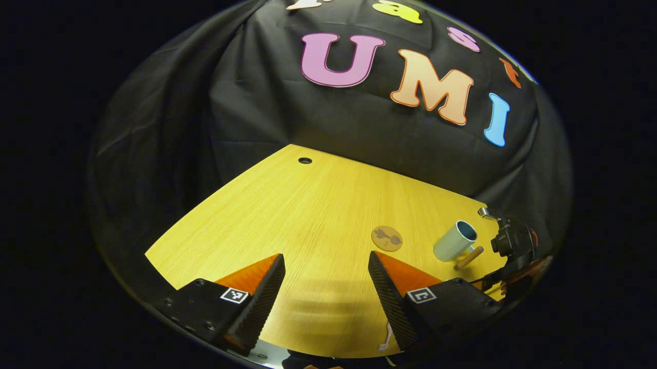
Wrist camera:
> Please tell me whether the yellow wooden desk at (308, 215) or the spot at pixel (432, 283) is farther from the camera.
the yellow wooden desk at (308, 215)
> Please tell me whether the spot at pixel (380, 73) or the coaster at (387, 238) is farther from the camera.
the spot at pixel (380, 73)
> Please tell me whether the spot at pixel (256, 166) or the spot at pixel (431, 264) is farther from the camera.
the spot at pixel (256, 166)
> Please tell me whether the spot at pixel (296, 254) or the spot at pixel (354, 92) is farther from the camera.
the spot at pixel (354, 92)
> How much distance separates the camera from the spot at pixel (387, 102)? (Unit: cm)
approx. 50.0 cm
